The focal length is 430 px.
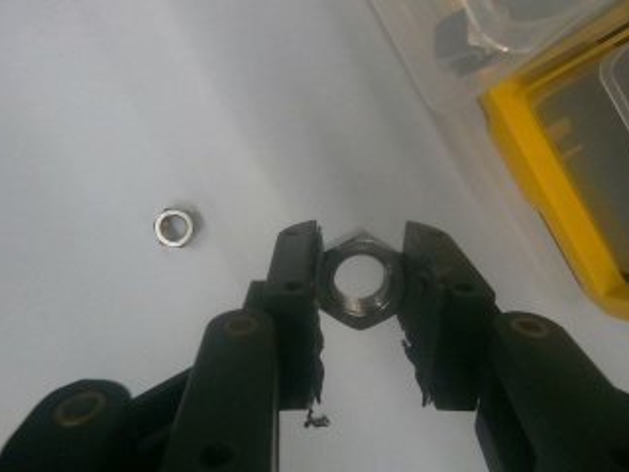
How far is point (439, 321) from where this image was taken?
7.6 centimetres

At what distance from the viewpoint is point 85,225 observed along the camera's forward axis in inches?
9.55

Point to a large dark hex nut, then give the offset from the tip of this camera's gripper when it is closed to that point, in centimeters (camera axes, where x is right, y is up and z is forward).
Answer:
(358, 282), offset (1.6, -2.0, 13.2)

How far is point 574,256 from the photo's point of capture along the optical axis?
243 millimetres

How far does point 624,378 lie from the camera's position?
26.5cm

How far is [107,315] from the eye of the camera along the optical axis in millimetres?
244

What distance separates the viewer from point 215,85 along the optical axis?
9.68 inches

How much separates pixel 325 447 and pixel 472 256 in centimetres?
14.5

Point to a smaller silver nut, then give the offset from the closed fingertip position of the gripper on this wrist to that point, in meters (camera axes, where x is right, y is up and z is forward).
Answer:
[175,225], offset (-0.089, 0.013, 0.134)

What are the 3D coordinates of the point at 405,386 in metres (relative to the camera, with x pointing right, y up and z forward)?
(0.055, -0.091, 0.258)

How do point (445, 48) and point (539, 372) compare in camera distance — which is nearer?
point (539, 372)

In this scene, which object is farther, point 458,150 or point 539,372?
point 458,150

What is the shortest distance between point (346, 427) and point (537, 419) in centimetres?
22.2

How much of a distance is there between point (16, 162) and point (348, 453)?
255 mm

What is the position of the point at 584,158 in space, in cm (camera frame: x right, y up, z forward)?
(13.7, 3.9, 21.3)

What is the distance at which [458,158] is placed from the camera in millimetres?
255

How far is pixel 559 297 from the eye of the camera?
0.857 feet

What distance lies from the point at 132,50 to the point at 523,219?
0.251 meters
